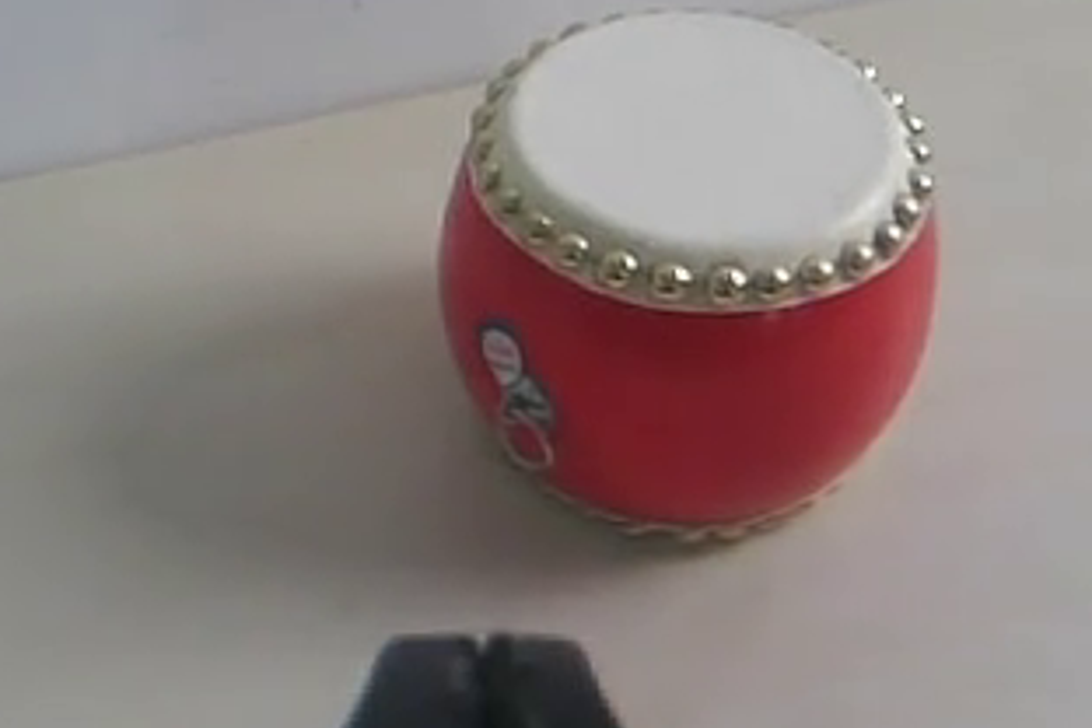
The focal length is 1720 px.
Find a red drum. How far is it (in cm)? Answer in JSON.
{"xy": [691, 225], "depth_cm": 42.3}
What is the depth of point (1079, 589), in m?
0.477
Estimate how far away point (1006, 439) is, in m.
0.517
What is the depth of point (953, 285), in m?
0.567
